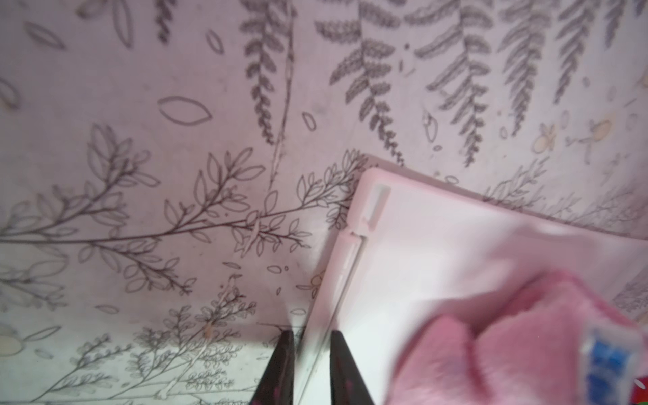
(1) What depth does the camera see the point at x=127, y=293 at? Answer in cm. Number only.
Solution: 6.7
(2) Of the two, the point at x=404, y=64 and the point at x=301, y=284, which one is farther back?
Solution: point at x=301, y=284
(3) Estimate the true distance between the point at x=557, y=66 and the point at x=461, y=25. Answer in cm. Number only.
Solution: 4.1
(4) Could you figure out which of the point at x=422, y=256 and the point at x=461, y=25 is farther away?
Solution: point at x=422, y=256
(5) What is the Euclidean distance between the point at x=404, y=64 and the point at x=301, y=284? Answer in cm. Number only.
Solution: 7.2
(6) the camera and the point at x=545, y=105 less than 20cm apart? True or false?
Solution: True
